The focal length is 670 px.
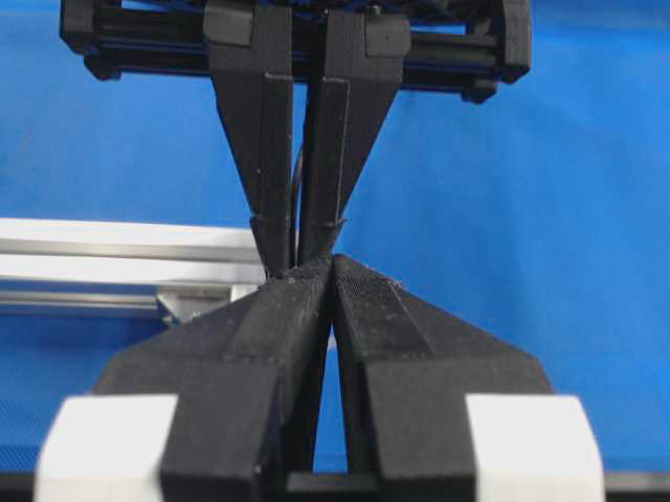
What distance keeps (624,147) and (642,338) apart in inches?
4.95

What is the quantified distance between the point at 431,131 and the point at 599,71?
13.1cm

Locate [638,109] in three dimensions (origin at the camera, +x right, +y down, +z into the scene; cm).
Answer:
(18.8, -8.2, 39.5)

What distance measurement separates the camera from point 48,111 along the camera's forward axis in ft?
1.13

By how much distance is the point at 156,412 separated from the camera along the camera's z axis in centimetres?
6.7

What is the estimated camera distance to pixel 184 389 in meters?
0.07

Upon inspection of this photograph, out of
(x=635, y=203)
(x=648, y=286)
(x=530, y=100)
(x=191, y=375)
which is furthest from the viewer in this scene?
(x=530, y=100)

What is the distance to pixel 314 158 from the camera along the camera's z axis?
0.643ft

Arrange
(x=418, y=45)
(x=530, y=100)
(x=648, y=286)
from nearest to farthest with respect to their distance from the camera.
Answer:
(x=418, y=45) → (x=648, y=286) → (x=530, y=100)

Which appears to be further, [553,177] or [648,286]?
[553,177]

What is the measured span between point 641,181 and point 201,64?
0.26m

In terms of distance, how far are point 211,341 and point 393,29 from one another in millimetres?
129

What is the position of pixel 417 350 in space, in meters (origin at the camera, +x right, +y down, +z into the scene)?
(0.011, 0.012, 0.079)

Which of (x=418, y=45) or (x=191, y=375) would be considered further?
(x=418, y=45)

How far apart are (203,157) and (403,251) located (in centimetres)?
11.1

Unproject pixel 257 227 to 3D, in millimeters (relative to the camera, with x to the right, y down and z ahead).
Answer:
(-20, -6, 206)

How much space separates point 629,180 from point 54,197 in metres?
0.29

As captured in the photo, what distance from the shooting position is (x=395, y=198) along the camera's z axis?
0.33m

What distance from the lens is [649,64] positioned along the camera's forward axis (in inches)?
16.66

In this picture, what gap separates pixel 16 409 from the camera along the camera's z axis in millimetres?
248

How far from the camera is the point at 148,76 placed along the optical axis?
368 millimetres

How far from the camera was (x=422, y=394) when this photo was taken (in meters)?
0.07

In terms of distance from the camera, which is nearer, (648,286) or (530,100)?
(648,286)
